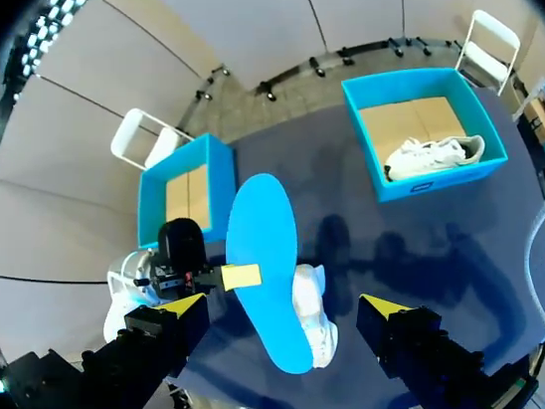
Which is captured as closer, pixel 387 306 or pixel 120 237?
pixel 387 306

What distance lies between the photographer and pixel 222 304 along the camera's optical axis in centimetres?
61.2

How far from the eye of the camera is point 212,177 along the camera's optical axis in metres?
0.563

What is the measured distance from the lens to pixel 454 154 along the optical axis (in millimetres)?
336

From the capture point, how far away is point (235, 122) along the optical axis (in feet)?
5.953

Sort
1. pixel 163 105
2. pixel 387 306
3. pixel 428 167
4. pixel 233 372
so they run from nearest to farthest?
pixel 387 306, pixel 428 167, pixel 233 372, pixel 163 105

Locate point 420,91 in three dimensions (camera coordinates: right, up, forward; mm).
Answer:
(435, 357, 448)

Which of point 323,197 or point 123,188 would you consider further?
point 123,188

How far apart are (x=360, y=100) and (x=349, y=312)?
1.926 feet

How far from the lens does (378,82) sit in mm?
437

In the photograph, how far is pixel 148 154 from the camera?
1825 mm

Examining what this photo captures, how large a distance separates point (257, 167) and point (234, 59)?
1.246 metres

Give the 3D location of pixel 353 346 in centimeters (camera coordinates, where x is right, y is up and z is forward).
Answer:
(21.1, -37.2, 42.9)

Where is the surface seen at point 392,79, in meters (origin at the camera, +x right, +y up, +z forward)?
(0.311, 0.345, 0.420)

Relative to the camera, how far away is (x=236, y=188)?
67.5cm

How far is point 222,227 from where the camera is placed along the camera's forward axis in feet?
1.802

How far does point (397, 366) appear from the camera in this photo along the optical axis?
5.5 centimetres

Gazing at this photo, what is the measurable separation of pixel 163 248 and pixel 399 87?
2.184 feet

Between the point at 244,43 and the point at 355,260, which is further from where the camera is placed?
the point at 244,43

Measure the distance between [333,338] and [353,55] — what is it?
6.984 feet

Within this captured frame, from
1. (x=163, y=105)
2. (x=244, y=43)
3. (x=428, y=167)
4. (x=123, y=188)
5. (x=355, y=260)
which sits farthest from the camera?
(x=163, y=105)

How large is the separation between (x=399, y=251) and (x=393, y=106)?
0.428 meters

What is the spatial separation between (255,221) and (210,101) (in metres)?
2.289
